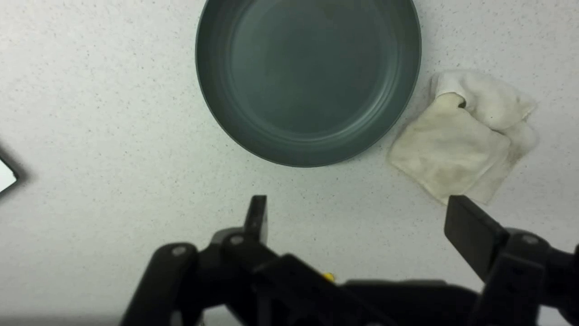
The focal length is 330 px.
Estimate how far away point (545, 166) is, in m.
0.461
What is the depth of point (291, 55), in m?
0.398
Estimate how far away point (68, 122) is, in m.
0.439
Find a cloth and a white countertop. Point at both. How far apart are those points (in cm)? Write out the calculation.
Cloth: at (452, 149), depth ≈ 44.0 cm
White countertop: at (112, 112), depth ≈ 43.4 cm
Gap across the image ≈ 44.9 cm
Depth gap = 44.0 - 43.4 = 0.6 cm
Distance = √(gap across the image² + depth gap²) = √(44.9² + 0.6²) = 44.9 cm
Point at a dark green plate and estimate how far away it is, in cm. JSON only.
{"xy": [312, 72], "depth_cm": 40.6}
